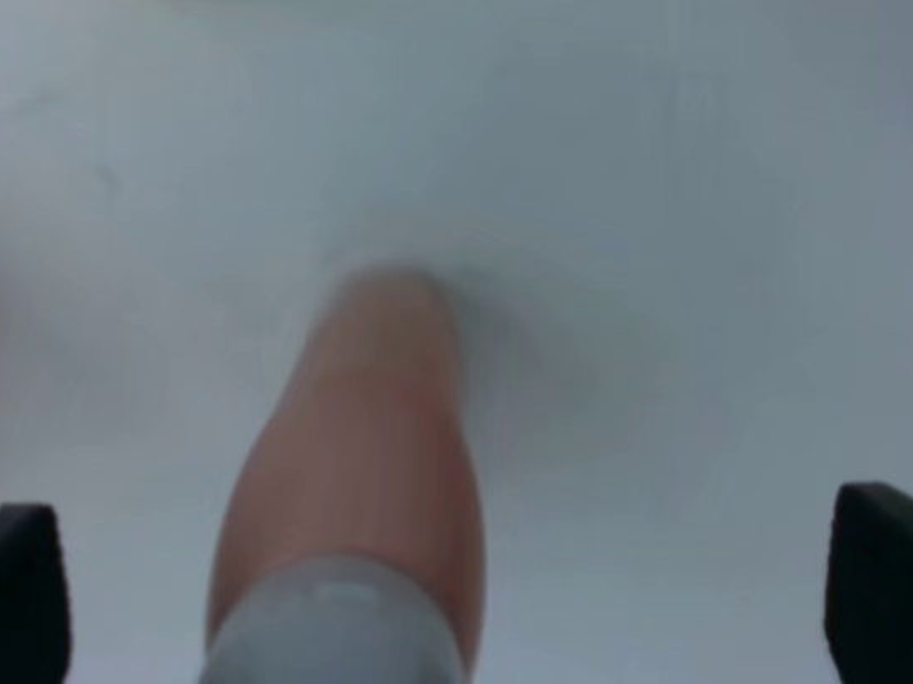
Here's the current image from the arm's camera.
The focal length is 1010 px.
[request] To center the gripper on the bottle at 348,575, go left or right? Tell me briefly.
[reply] Relative to the end effector, the bottle at 348,575 falls on the left.
